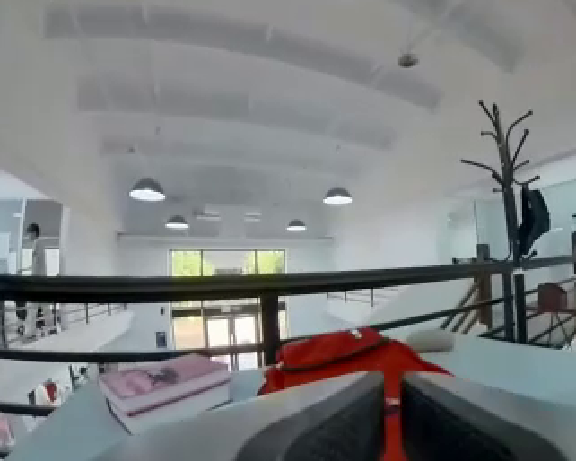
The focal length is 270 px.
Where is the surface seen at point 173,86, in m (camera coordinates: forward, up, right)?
(4.050, 2.137, -1.860)

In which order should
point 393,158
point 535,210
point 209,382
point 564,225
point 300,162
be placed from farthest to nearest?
point 300,162, point 393,158, point 564,225, point 535,210, point 209,382

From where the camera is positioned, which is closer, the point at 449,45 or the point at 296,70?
the point at 449,45

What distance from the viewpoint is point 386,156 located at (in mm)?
5299

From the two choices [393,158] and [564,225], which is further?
[393,158]

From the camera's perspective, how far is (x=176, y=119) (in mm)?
4736

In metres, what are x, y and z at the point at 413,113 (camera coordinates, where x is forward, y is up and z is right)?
(4.160, 2.102, 2.071)

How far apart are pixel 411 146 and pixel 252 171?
3.70m

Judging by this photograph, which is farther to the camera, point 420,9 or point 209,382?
point 420,9

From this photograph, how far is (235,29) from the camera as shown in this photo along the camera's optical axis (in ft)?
9.83

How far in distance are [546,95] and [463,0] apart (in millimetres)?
1506

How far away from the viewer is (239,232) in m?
7.27

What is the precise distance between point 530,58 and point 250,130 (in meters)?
4.65

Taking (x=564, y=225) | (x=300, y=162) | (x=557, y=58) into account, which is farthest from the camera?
(x=300, y=162)

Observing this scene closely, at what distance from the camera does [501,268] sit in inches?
48.08

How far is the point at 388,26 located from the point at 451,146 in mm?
2081

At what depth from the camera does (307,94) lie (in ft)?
13.46

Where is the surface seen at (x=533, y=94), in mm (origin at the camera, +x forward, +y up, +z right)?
(2160, 1767, 2814)

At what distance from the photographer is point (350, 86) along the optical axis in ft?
12.43

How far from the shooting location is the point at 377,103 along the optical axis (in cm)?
405.2

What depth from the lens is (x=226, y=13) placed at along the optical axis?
2748 mm

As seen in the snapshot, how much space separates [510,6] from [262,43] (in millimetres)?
2904

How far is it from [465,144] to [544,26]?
196.6 cm
